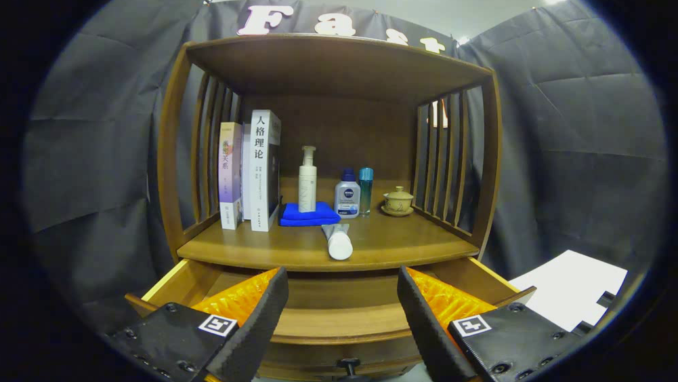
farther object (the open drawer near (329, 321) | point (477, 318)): The open drawer near (329, 321).
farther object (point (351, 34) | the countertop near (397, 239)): Point (351, 34).
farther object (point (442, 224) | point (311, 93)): Point (311, 93).
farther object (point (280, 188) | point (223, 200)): Point (280, 188).
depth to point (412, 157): 0.67 m.
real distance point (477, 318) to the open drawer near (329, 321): 0.29 m.
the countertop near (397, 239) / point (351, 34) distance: 1.21 m.
